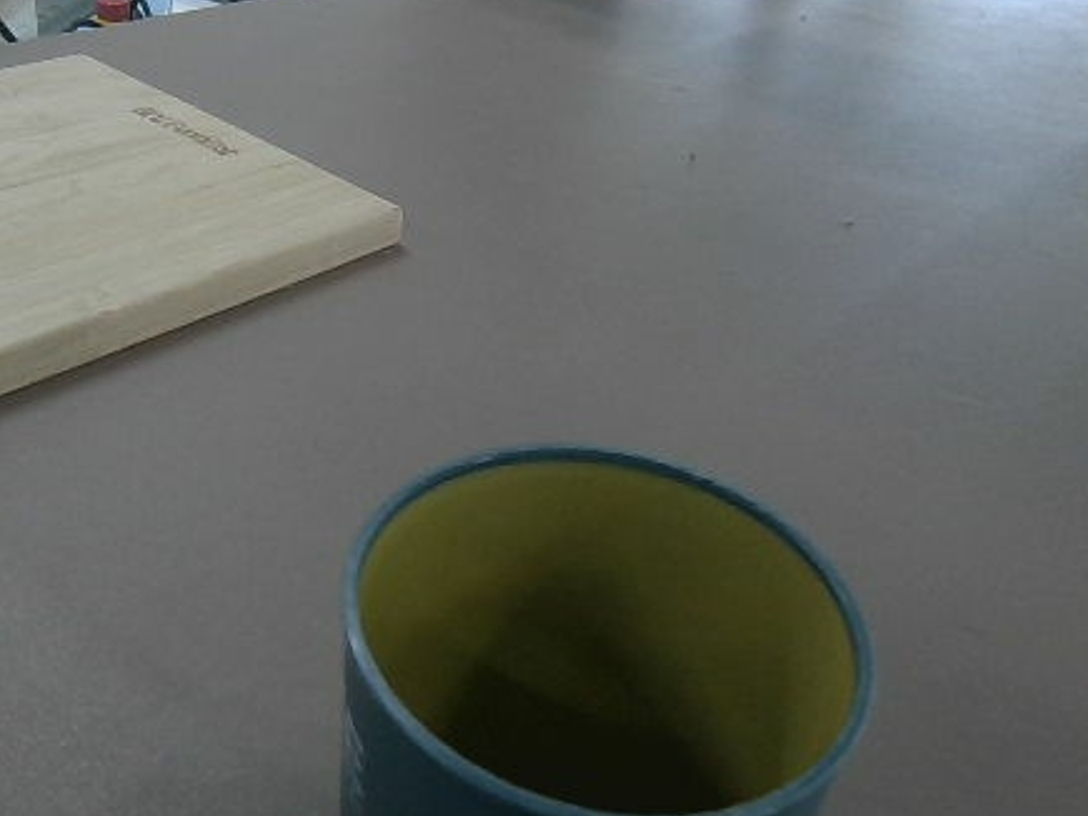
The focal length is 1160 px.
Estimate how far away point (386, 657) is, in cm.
20.0
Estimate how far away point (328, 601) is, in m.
0.315
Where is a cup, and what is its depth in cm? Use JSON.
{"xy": [606, 694], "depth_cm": 22.0}
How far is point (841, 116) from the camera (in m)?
0.691
